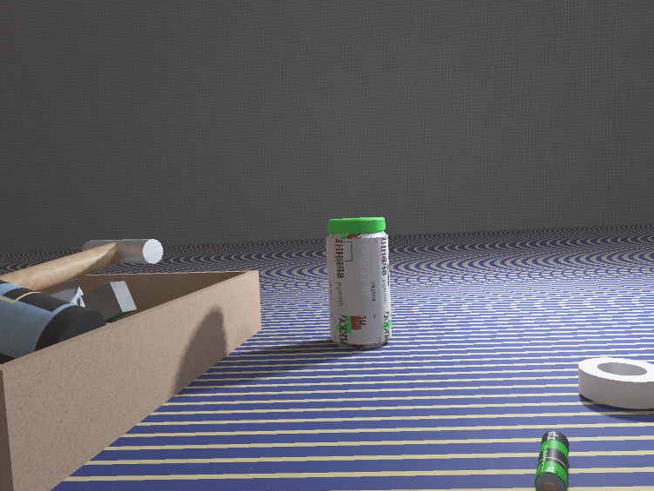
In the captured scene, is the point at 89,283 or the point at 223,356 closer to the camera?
the point at 223,356

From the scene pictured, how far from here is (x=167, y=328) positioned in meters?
0.41

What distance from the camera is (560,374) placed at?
426mm

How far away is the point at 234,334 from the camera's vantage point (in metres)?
0.55

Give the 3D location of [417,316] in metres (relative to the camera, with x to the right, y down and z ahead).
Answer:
(0.120, 0.095, 0.674)

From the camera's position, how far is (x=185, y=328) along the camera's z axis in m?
0.44

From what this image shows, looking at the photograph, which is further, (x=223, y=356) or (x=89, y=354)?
(x=223, y=356)

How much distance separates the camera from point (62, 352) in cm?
28.8

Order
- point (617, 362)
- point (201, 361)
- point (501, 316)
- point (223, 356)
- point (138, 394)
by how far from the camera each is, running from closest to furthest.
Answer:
point (138, 394)
point (617, 362)
point (201, 361)
point (223, 356)
point (501, 316)

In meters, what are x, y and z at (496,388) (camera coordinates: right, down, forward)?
(0.133, 0.113, 0.399)

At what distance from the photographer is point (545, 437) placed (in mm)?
285

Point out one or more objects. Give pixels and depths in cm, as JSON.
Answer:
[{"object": "jar", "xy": [359, 282], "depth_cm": 52.0}, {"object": "battery", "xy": [552, 466], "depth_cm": 25.1}, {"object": "block", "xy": [110, 300], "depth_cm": 56.0}]

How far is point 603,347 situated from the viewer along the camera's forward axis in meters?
0.50

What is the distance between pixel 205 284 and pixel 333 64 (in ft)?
7.49

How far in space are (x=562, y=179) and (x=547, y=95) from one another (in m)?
0.44

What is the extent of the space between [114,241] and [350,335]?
287mm

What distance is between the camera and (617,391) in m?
0.35

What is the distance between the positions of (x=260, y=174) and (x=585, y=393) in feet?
8.14
